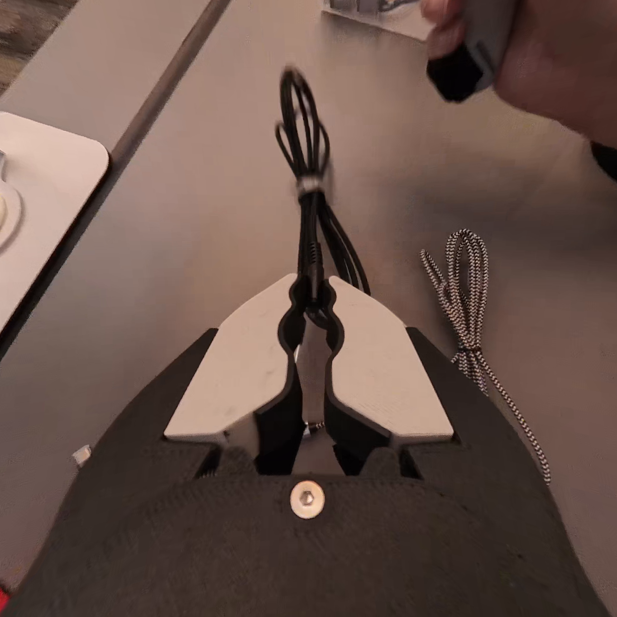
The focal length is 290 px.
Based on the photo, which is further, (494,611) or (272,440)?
(272,440)

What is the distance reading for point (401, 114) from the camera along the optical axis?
258 millimetres

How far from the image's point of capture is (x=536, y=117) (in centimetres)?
24.6

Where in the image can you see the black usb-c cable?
[309, 215]

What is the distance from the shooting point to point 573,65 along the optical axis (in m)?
0.142

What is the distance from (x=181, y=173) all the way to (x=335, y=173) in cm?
14.1

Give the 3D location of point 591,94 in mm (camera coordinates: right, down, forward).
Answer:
(157, -119, 151)

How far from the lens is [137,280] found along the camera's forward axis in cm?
24.4

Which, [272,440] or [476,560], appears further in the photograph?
[272,440]

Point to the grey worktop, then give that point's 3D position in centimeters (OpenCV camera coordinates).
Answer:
(195, 215), at (-9.8, -8.2, 25.3)

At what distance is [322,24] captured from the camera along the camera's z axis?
0.291 m

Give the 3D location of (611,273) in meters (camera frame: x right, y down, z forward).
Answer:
(0.227, -0.026, 0.208)

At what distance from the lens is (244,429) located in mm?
67

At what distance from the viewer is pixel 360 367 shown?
0.080 meters

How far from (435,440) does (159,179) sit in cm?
29.9

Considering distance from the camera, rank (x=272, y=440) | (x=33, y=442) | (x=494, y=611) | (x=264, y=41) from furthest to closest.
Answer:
(x=264, y=41) > (x=33, y=442) > (x=272, y=440) > (x=494, y=611)

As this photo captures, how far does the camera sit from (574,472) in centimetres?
18.4

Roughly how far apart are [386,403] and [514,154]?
0.277 metres

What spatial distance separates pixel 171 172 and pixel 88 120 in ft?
0.379
